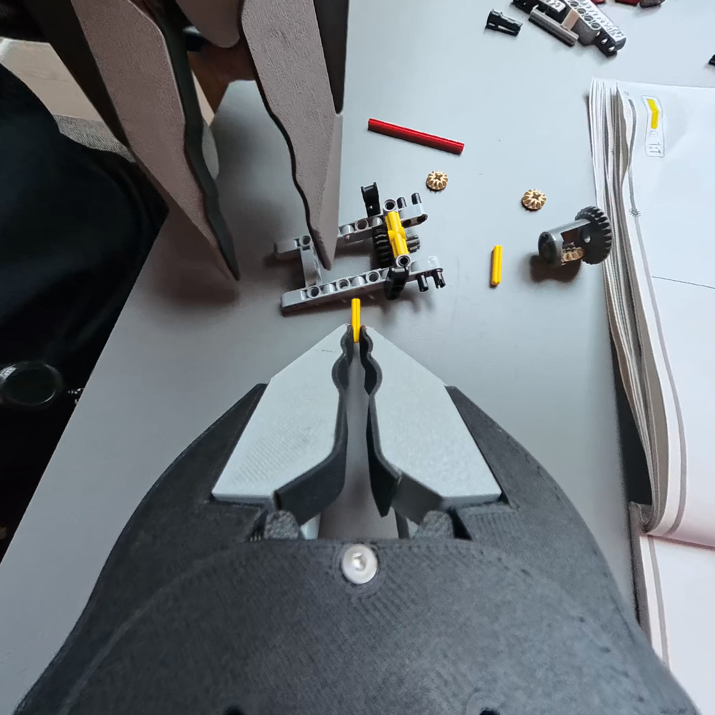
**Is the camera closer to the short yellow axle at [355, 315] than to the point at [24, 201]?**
yes

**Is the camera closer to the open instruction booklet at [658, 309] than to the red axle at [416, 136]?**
yes

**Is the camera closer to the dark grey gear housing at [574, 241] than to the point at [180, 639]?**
no

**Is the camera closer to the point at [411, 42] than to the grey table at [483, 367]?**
no

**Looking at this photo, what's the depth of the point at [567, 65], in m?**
0.203

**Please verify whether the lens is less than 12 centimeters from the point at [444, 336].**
no

